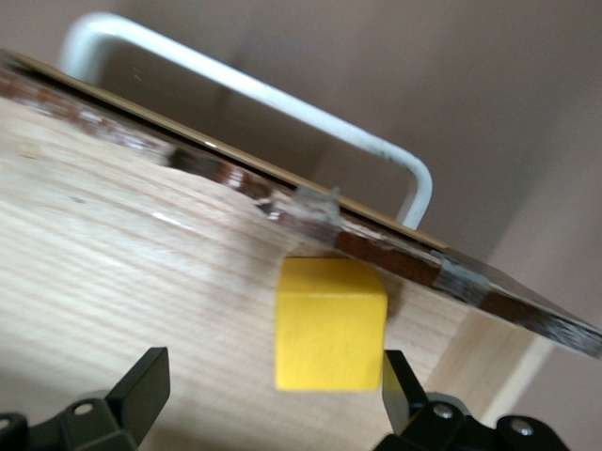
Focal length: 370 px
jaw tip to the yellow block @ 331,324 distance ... 3.0 centimetres
